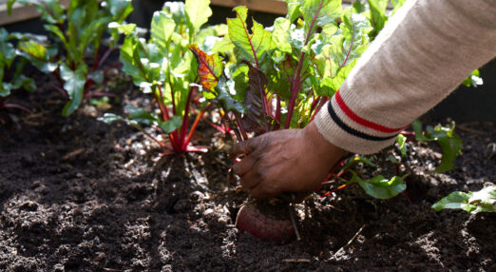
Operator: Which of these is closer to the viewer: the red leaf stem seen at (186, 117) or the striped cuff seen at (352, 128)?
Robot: The striped cuff, it seems.
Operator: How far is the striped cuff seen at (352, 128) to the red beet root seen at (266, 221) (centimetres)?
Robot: 18.0 centimetres or so.
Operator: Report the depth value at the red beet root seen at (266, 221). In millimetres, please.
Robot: Roughly 777 millimetres from the viewpoint.
